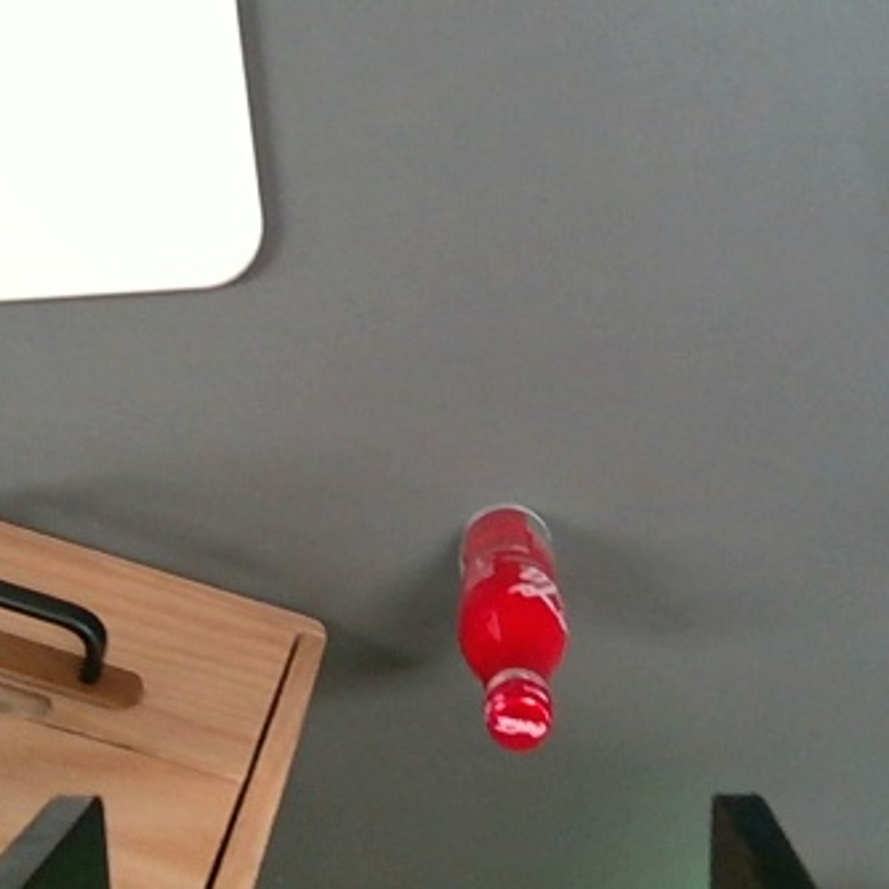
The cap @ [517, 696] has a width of 28 mm.
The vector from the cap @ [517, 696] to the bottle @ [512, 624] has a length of 51 mm.
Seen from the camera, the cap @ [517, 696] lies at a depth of 427 mm.
